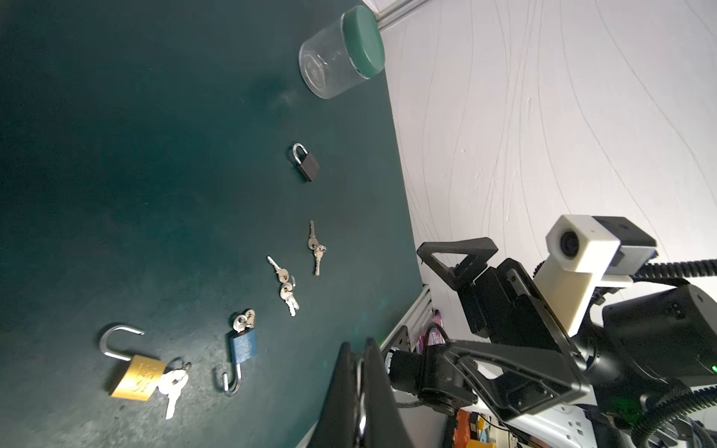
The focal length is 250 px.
Moving the key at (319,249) over to the brass padlock at (140,380) requires a horizontal shift in the frame to the left.
Carrying the jar to the brass padlock at (140,380) means a horizontal move to the left in the frame.
In terms of distance from the viewer, the jar is, compared with the brass padlock at (140,380), farther.
To bring the big blue padlock at (242,341) to the horizontal middle of the image, push it to the right.
Vertical direction of the big blue padlock at (242,341) from the jar in the frame: down
